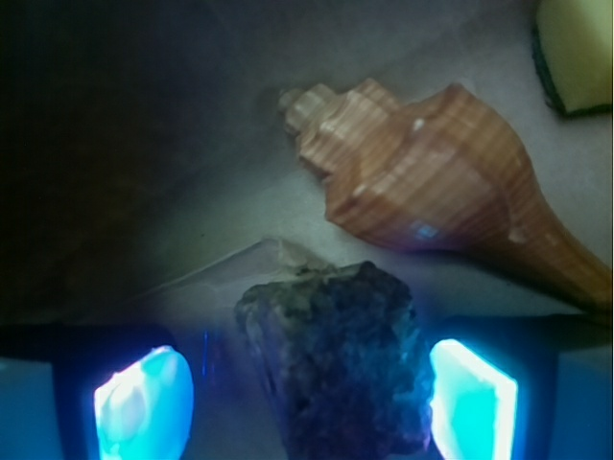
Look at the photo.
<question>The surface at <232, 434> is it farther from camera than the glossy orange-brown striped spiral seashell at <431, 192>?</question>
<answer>Yes.</answer>
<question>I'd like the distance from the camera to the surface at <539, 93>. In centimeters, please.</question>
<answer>The camera is 6.5 cm from the surface at <539, 93>.</answer>
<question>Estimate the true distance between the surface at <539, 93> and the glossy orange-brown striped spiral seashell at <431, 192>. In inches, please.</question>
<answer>I'd say 1.8 in.</answer>
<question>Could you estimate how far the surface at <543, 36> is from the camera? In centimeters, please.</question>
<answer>The surface at <543, 36> sits about 6.1 cm away.</answer>
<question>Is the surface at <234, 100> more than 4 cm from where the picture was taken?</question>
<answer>Yes.</answer>
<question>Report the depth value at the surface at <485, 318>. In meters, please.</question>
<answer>The camera is 0.061 m from the surface at <485, 318>.</answer>
